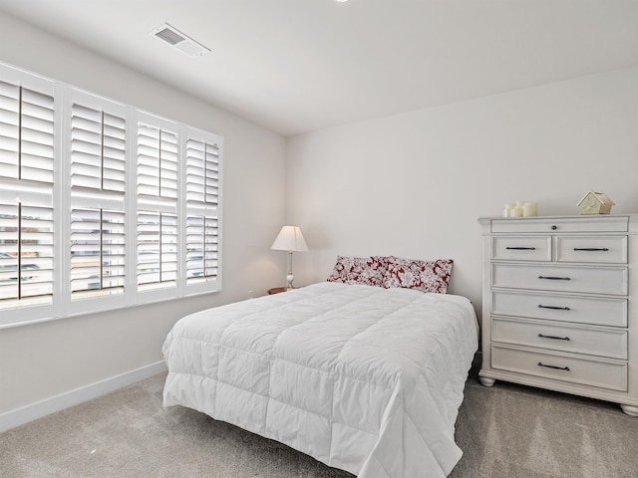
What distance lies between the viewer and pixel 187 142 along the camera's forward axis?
3172mm

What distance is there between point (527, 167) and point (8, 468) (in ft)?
13.5

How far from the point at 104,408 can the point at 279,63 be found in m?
2.79

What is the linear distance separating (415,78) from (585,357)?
2515 mm

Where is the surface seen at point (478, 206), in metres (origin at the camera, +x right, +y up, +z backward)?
(1.53, 0.31, -3.30)

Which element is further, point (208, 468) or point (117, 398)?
point (117, 398)

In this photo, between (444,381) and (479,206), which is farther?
(479,206)

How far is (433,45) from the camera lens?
2.41 meters

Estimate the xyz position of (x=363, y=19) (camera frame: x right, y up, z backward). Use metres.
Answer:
(0.28, 1.37, -2.13)

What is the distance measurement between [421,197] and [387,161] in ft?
1.86

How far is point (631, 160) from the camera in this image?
272 centimetres

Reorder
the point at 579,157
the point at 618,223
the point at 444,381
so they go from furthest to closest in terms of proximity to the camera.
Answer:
1. the point at 579,157
2. the point at 618,223
3. the point at 444,381

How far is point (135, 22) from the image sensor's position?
216 centimetres

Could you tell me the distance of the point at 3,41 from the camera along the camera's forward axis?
2070 millimetres

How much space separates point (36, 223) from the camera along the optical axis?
218cm

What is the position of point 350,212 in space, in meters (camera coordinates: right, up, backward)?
(0.37, 0.31, -4.04)

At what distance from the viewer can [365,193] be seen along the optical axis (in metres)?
3.94

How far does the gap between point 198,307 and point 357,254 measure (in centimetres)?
180

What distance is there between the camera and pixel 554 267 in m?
2.59

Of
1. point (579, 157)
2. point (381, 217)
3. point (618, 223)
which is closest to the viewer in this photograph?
point (618, 223)

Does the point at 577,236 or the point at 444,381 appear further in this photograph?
the point at 577,236

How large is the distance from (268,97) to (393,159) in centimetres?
147

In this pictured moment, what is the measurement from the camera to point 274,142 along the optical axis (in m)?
4.32
